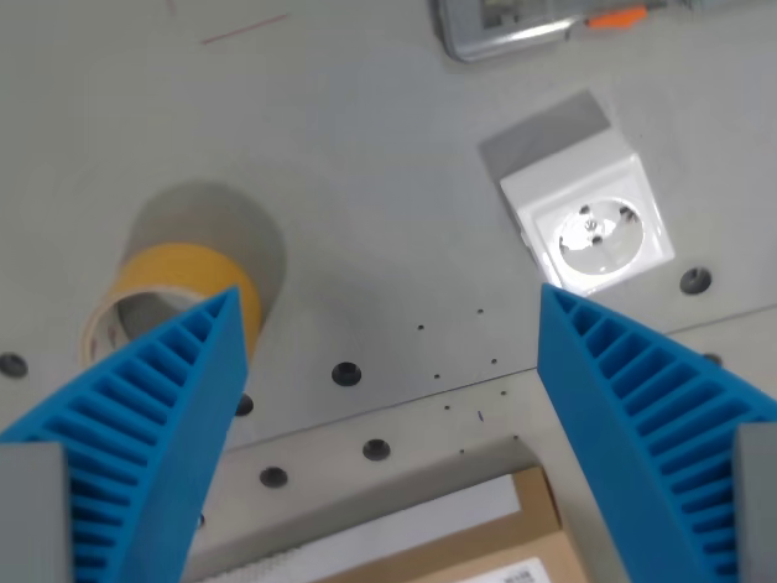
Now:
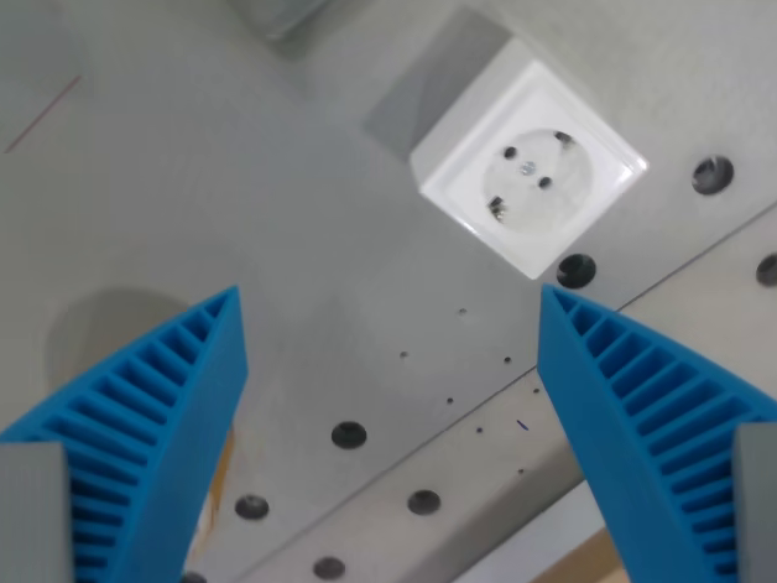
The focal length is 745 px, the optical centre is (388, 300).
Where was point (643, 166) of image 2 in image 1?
[672, 255]
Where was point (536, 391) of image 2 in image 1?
[503, 393]
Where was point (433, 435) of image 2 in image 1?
[411, 398]
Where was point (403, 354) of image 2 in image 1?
[420, 327]
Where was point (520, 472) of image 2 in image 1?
[461, 451]
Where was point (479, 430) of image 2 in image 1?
[447, 407]
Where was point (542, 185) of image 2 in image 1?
[594, 241]
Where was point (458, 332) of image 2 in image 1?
[469, 325]
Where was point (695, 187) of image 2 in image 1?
[680, 285]
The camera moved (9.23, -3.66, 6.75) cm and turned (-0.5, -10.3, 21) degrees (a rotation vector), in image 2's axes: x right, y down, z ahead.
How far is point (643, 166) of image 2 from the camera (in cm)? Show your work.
Match in image 1: (672, 255)
Lens distortion: small
Without the rotation = (672, 255) rotated by (0.5, 10.3, -21) degrees = (795, 111)
Disparity in x = 795 - 643 = 152 px
Pixels from centre = 795 - 388 = 407 px
Depth = (focal length · move right - pixels from centre · move ahead) / disparity = (745 · 9.23 - 407 · 6.75) / 152 = (6876.35 - 2747.25) / 152 = 4129.1 / 152 = 27.2 cm
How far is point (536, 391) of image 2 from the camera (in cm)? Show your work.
Match in image 1: (503, 393)
Lens distortion: small
Without the rotation = (503, 393) rotated by (0.5, 10.3, -21) degrees = (669, 316)
Disparity in x = 669 - 536 = 133 px
Pixels from centre = 669 - 388 = 281 px
Depth = (focal length · move right - pixels from centre · move ahead) / disparity = (745 · 9.23 - 281 · 6.75) / 133 = (6876.35 - 1896.75) / 133 = 4979.6 / 133 = 37.4 cm
